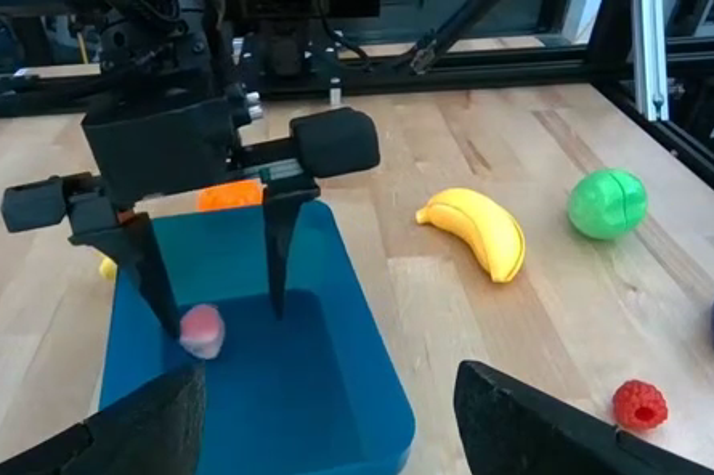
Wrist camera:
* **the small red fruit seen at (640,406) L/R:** Right.
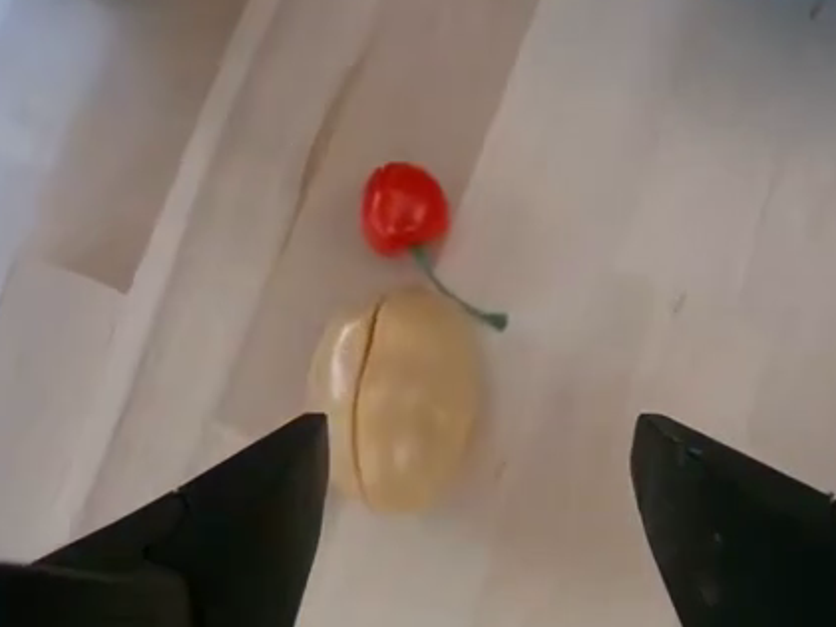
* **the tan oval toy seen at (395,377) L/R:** Left.
